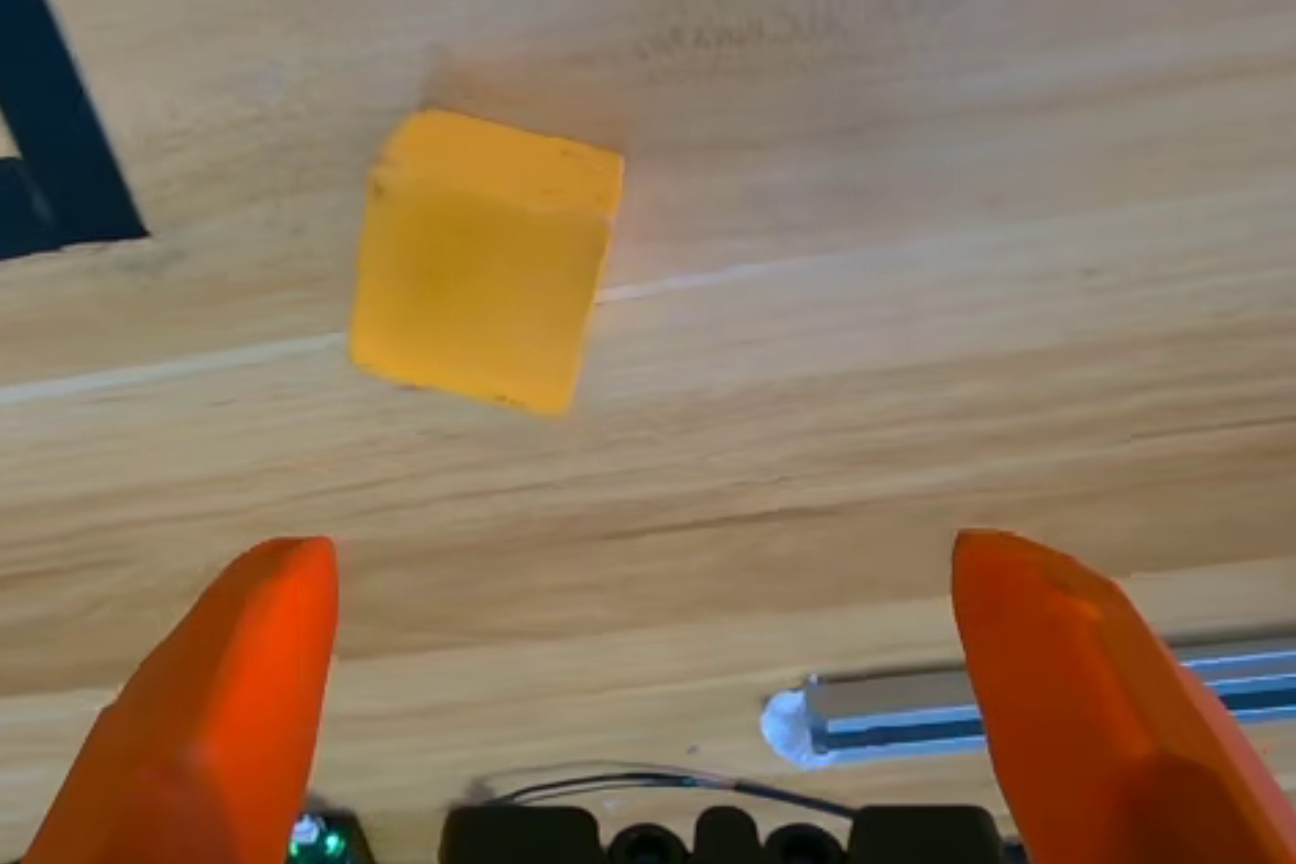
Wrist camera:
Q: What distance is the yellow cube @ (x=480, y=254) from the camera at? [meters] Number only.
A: 0.177
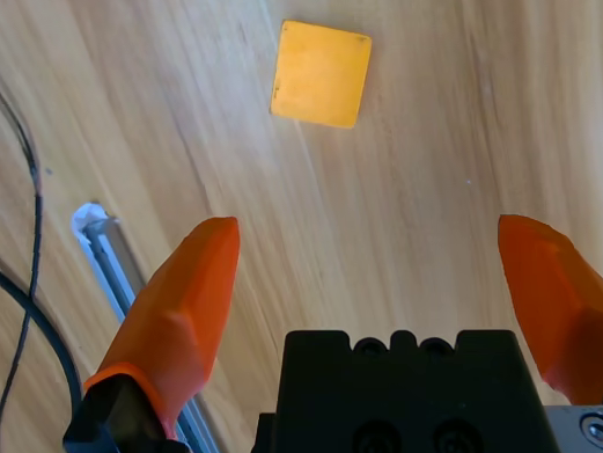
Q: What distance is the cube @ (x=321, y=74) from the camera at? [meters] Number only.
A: 0.193
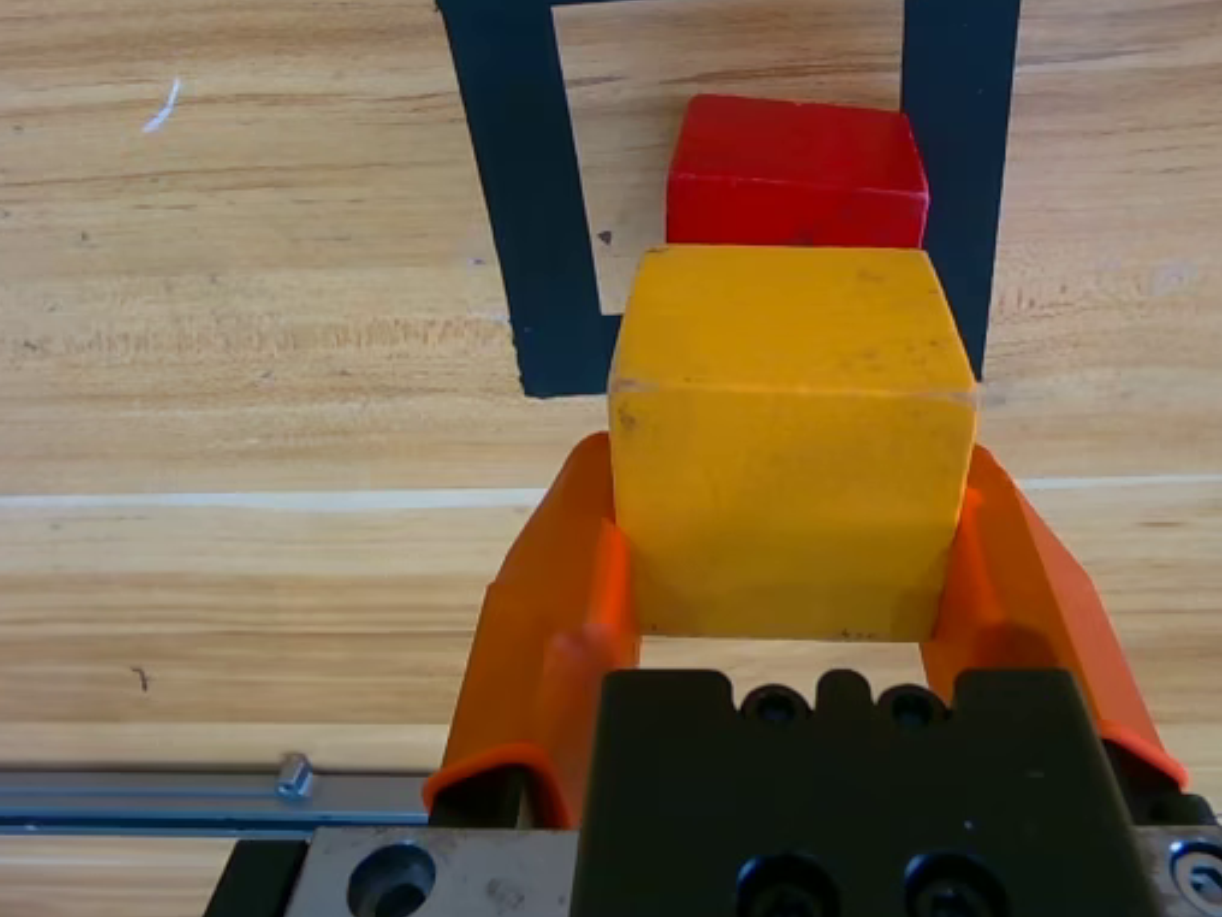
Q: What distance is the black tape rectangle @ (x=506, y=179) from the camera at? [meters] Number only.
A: 0.186
